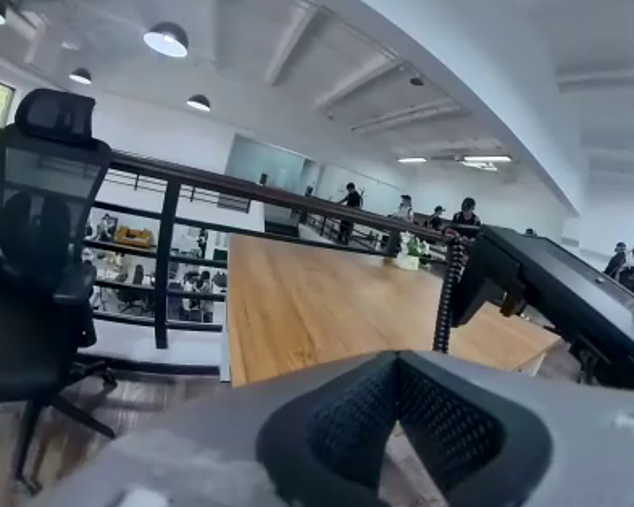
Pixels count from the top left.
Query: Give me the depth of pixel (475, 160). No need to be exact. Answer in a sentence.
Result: The camera is 4.4 meters from pixel (475, 160).
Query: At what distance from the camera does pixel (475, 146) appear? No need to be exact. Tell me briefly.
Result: About 4.4 meters.
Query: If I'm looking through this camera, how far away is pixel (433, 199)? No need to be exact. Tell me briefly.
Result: Looks like 5.8 meters.
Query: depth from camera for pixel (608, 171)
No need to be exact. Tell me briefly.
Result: 2.3 meters, roughly.
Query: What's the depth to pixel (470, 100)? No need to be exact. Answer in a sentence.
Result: I'd say 1.5 meters.
